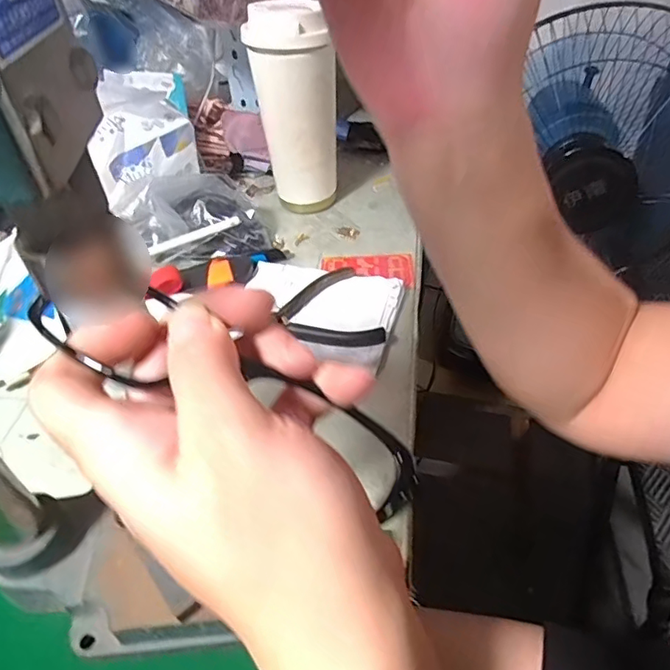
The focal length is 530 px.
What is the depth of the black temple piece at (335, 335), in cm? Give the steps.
Edge pixels: (290, 333), (386, 339)
True size ≈ 7.8 cm
Size in the image = sqrt((386 - 290)^2 + (339 - 333)^2) = 96 px
Distance from the camera = focal length * true size / size in the image = 530 * 7.8 / 96 = 43.1 cm
